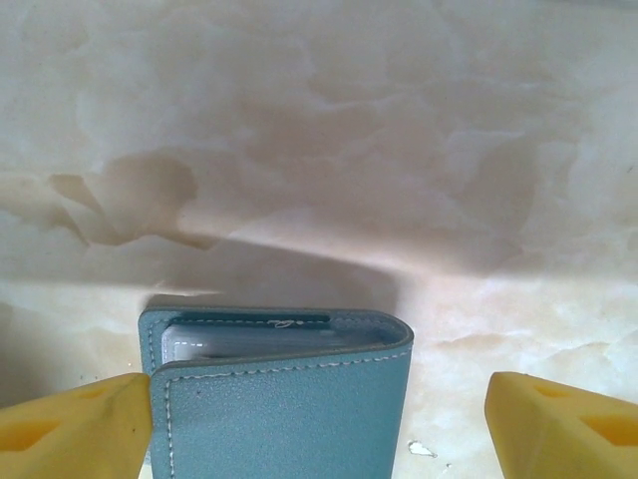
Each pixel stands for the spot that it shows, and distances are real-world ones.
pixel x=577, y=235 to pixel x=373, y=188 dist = 0.06 m
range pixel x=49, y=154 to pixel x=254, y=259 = 0.06 m
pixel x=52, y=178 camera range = 0.11 m
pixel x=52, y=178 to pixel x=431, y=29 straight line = 0.11 m
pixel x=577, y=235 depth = 0.12 m
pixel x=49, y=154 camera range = 0.11 m
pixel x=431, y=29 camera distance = 0.10 m
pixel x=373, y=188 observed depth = 0.11 m
